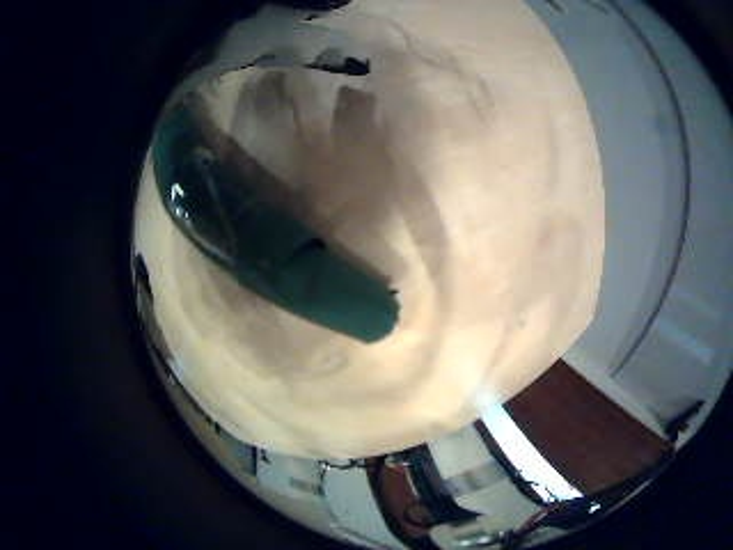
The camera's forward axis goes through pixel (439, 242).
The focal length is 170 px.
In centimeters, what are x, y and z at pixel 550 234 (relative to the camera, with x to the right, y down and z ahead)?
(8.8, -0.6, 12.2)

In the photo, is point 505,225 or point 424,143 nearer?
point 424,143

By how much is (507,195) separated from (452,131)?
4.9 centimetres

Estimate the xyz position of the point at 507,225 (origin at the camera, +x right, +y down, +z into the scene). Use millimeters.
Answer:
(42, -10, 104)

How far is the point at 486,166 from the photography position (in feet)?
0.29

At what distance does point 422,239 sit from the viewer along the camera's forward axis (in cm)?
8.7

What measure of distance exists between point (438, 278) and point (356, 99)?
0.10 m

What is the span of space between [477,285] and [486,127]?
9.5cm

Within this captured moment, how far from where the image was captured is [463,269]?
0.328ft

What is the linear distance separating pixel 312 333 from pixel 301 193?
77 mm

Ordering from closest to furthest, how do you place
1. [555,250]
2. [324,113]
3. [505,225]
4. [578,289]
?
[324,113], [505,225], [555,250], [578,289]

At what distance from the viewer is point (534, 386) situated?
882 millimetres

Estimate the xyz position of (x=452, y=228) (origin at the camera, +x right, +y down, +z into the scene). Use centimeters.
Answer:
(0.6, -0.8, 9.1)

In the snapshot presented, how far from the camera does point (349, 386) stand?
0.306 feet

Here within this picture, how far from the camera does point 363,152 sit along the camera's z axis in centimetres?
6.8

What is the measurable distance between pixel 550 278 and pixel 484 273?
3.08 inches

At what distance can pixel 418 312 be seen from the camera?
9.7 centimetres

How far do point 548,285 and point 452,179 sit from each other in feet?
0.42

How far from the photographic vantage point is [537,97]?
90mm

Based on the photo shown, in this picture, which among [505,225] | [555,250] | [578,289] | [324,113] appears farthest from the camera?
[578,289]

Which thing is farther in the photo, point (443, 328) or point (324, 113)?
point (443, 328)

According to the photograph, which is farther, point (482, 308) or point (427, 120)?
point (482, 308)

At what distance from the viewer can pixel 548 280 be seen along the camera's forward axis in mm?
136
